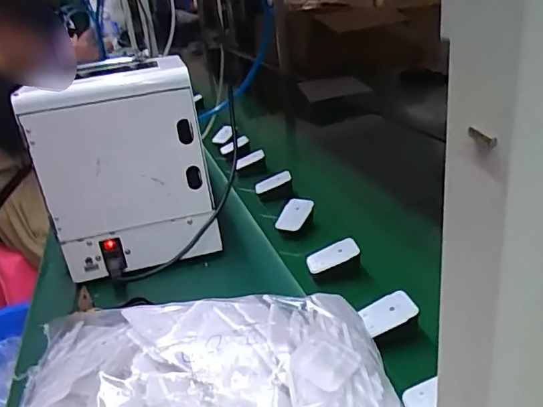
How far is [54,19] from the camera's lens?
1.297 m

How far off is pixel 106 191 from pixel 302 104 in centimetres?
102.1

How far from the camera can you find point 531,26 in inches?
6.41

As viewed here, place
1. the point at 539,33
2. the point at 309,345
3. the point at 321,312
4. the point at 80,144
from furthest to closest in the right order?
the point at 80,144 → the point at 321,312 → the point at 309,345 → the point at 539,33

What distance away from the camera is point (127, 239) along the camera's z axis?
697 millimetres

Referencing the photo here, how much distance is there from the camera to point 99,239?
2.258 feet

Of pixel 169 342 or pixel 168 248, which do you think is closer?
pixel 169 342

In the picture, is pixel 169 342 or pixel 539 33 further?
pixel 169 342

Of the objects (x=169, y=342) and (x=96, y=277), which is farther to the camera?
(x=96, y=277)

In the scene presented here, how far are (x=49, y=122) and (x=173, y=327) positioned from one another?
1.082 feet

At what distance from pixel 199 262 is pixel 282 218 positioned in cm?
14.6

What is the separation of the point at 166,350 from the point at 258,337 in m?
0.074

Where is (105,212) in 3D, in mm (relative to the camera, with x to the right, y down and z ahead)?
(-223, 12, 675)

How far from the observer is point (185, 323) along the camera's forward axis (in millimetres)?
430

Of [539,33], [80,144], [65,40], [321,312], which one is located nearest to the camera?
[539,33]

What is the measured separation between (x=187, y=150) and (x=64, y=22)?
0.851 m

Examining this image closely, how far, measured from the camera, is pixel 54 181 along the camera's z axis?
0.653 meters

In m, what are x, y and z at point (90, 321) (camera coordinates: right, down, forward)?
(-0.183, 0.120, 0.509)

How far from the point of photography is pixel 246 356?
1.262 feet

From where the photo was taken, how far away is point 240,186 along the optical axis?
3.455 feet

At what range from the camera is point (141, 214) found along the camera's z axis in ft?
2.254

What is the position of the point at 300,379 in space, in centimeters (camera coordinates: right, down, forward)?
(2.1, 12.8, 36.6)

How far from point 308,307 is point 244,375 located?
11.2 cm
